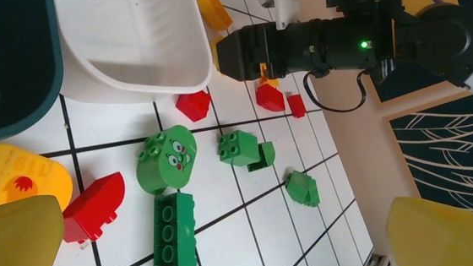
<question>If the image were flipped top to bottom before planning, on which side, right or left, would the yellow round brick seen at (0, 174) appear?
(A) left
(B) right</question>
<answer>A</answer>
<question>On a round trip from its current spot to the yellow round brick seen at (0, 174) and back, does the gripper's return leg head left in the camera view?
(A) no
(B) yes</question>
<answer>A</answer>
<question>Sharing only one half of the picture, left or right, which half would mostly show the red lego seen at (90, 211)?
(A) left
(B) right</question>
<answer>A</answer>
